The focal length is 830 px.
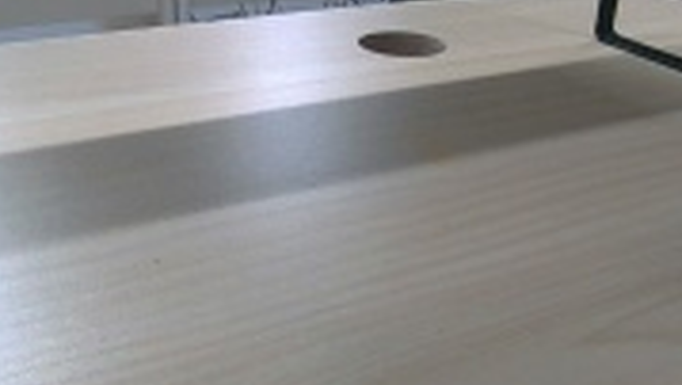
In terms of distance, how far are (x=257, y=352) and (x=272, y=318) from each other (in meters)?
0.020

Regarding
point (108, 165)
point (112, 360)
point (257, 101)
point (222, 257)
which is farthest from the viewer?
point (257, 101)

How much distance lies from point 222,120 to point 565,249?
201mm

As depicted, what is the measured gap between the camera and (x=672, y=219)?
0.367 metres

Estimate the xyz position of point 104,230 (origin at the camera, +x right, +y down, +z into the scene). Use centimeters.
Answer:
(-9.7, 1.6, 33.6)

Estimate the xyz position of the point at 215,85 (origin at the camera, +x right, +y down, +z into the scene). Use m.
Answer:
(-0.076, -0.063, 0.503)

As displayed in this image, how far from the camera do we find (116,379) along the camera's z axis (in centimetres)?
25.0

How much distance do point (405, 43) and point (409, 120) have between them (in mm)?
159

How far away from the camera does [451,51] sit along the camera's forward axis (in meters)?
0.588

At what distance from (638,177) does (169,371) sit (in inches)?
10.12

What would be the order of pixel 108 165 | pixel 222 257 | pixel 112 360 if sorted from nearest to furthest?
pixel 112 360
pixel 222 257
pixel 108 165

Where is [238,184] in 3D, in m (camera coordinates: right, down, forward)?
(-0.048, -0.003, 0.381)

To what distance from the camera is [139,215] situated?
0.351 meters

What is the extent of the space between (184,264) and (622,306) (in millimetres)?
163

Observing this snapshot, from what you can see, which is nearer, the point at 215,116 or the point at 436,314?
the point at 436,314

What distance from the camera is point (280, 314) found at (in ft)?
0.943

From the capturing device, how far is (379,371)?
0.260 m

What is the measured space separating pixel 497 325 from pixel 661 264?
86mm

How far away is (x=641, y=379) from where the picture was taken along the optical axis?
0.263m

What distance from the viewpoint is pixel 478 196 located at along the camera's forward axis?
37.9 cm

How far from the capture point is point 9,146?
40.9cm

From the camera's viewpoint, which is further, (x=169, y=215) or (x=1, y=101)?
(x=1, y=101)

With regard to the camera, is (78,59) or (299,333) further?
(78,59)
